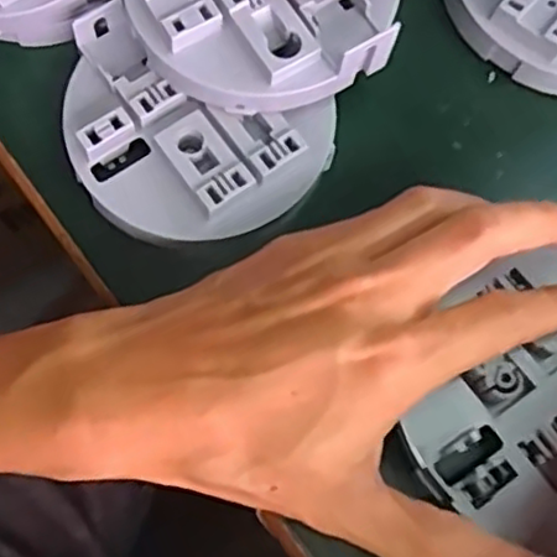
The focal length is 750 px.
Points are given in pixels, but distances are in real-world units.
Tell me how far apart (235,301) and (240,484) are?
0.06 metres

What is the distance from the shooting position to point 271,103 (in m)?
0.27

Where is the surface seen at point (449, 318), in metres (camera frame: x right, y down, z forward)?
(0.051, 0.011, 0.244)

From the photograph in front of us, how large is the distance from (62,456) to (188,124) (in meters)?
0.12

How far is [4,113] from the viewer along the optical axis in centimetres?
32.8

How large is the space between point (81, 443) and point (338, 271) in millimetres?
97

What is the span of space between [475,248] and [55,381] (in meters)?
0.14

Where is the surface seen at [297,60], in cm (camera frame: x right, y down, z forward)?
(0.6, -7.7, 26.1)

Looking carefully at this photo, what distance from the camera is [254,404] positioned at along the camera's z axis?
23.0cm

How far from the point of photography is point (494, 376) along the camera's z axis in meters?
0.26

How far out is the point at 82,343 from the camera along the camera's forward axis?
24.2 cm

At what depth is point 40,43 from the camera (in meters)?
0.30

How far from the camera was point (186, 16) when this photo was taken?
0.26 meters

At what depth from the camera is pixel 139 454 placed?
0.771ft

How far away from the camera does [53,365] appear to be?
238 millimetres

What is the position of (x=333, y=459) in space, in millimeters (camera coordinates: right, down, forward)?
(15, 53, 234)

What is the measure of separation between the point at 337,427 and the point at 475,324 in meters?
0.05
